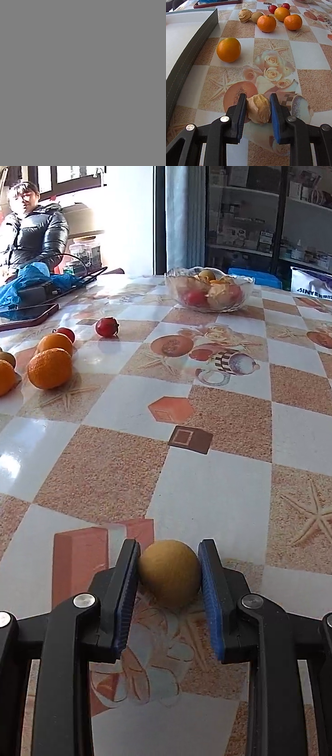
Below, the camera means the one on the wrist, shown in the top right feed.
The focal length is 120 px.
**Depth comparison between the empty grey tray near (191, 55) and the papery husked fruit near (259, 108): which is farther?**
empty grey tray

**Give your best guess for how wide the loose orange near (228, 52) is. Give it in cm. Digits only.**
3.4

**What is the distance between the camera and the loose orange near (228, 52), in cm? Digits only.**
14.4

